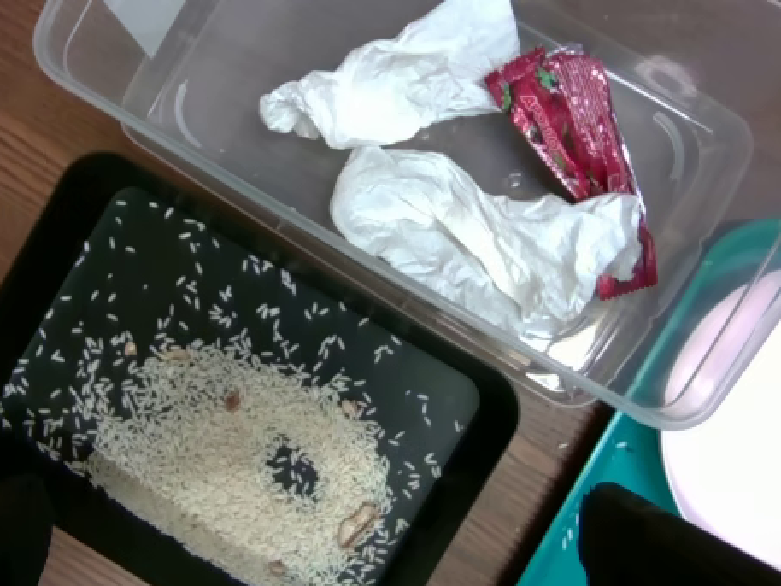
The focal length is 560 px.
Is the pointing axis of your fingers within 3 centimetres of the white napkin at pixel column 405, row 84? no
Seen from my wrist camera, is the red wrapper at pixel column 549, row 86 above or below my line, and how far? Reply in plain English. Viewed through the wrist-mounted camera, the red wrapper at pixel column 549, row 86 is displaced vertically from the gripper's boresight by 5 centimetres up.
Is the red wrapper at pixel column 549, row 86 on the gripper's right or left side? Reply in plain English. To bring the tool in line with the red wrapper at pixel column 549, row 86, nudge it right.
